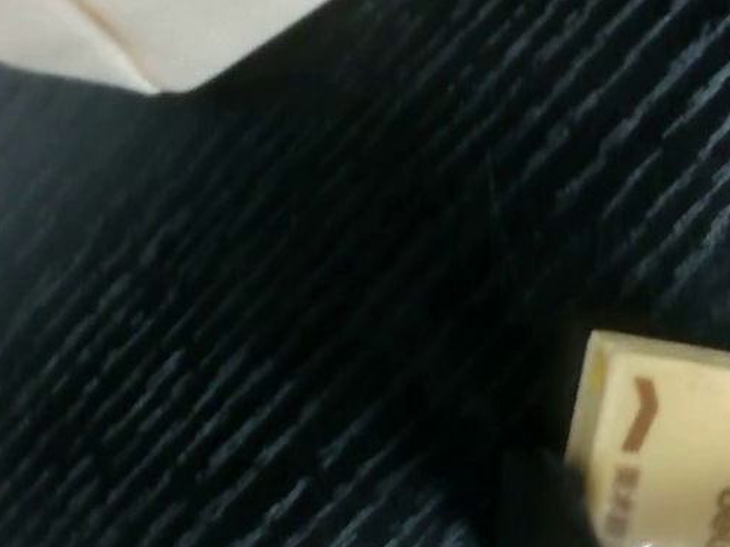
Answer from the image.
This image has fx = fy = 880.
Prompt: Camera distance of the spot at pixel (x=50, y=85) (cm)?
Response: 12.6 cm

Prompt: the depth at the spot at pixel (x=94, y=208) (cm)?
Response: 12.8 cm

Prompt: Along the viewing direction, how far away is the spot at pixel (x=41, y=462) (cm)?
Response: 13.3 cm

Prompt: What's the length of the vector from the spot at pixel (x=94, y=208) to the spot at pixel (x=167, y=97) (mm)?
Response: 20 mm

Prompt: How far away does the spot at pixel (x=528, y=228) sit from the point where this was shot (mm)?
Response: 126 mm

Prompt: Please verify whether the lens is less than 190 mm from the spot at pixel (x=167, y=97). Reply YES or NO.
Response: YES

